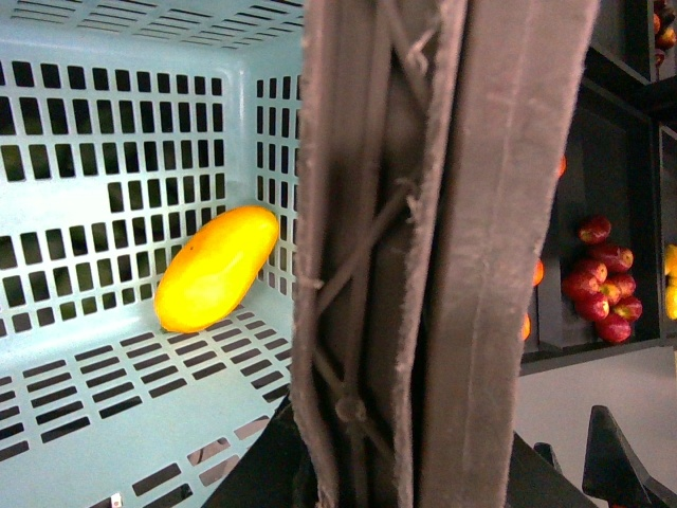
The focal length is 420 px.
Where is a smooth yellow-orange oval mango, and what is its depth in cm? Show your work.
Location: (217, 266)
Endpoints: (172, 331), (256, 206)
Size in pixels = sqrt((256 - 172)**2 + (331 - 206)**2) = 151 px
Real size ~ 10.8 cm
Depth = focal length * real size / size in pixels = 420 * 10.8 / 151 = 30.0 cm
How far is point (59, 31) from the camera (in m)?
0.23
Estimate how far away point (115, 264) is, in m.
0.30
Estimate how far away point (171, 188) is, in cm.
30.7
